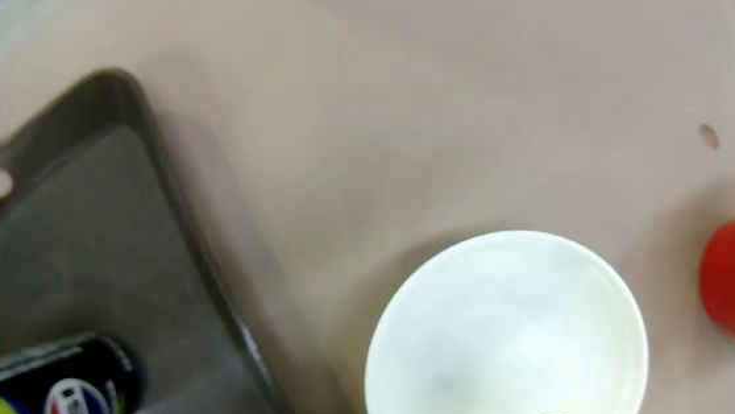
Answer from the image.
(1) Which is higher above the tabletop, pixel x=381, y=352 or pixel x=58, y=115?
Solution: pixel x=381, y=352
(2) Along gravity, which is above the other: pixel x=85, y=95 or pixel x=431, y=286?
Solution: pixel x=431, y=286
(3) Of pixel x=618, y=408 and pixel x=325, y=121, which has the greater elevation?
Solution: pixel x=618, y=408
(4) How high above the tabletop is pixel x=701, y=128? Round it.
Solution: 0cm
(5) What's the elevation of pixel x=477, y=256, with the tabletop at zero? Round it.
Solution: 5cm
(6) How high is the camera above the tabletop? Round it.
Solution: 22cm
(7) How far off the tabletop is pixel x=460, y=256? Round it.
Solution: 5cm
